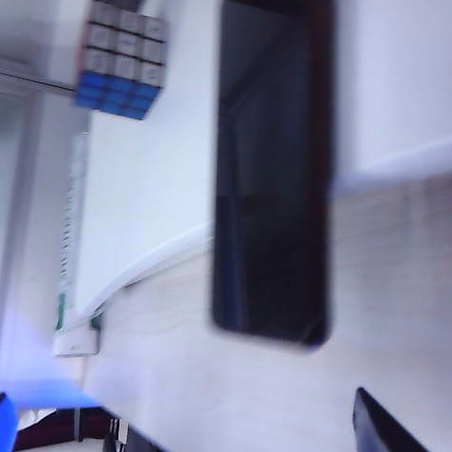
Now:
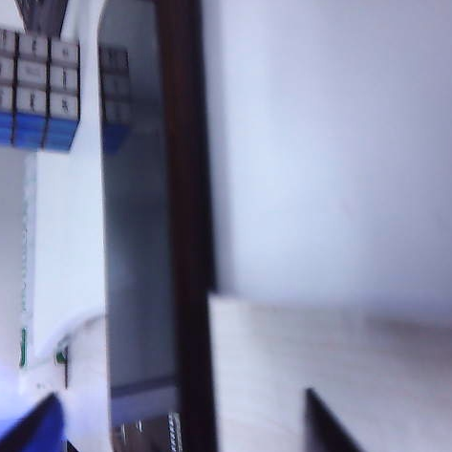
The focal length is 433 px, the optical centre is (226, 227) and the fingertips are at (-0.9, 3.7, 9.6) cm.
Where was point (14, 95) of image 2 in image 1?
[113, 60]
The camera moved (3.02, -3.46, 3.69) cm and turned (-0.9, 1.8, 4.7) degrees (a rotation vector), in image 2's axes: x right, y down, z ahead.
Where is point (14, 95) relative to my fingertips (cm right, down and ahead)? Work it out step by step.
In image 1: (113, 60)
Lens distortion: small
Corrected for the turn = (113, 60) rotated by (0.9, -1.8, -4.7) degrees = (84, 61)
Parallax in x = 84 − 14 = 70 px
Pixels from centre = 84 − 226 = -142 px
Depth = (focal length × move right − pixels from centre × move ahead) / parallax = (433 × 3.02 − (-142) × 3.69) / 70 = (1307.66 − (-523.98)) / 70 = 1831.64 / 70 = 26.2 cm
Right of the camera ≈ -12.6 cm
Down from the camera ≈ -7.9 cm
Offset = (right, down, depth) − fingertips = (-12.6, -7.9, 26.2) − (-0.9, 3.7, 9.6) = (-11.7, -11.6, 16.6) cm
Is that point where the fingertips would close? no
